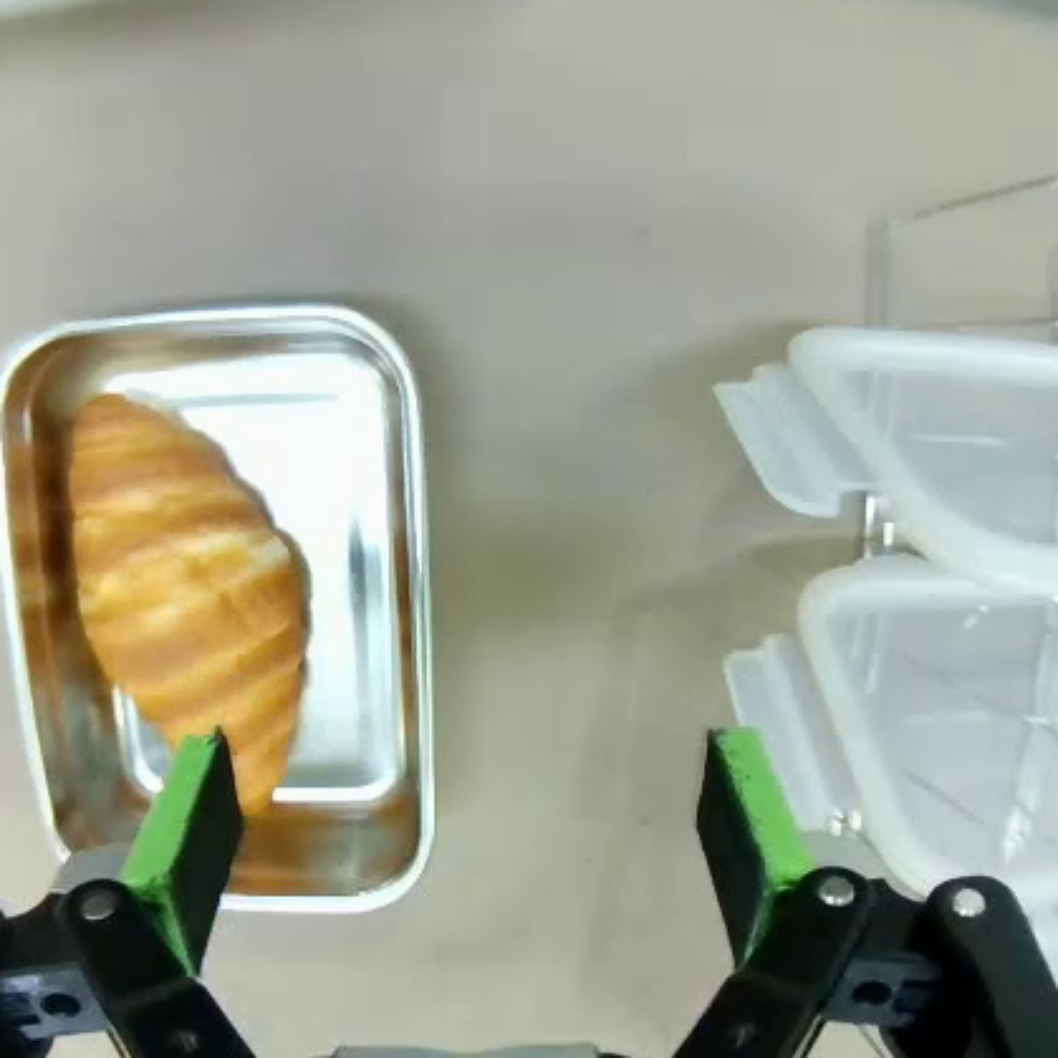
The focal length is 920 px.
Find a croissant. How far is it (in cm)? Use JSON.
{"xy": [193, 584], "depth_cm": 26.8}
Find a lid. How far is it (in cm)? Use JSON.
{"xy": [1006, 761], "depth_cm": 30.6}
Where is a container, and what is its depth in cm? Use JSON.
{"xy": [299, 387], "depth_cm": 29.7}
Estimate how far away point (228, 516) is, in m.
0.280
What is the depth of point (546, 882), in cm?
31.9
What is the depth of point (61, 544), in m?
0.286
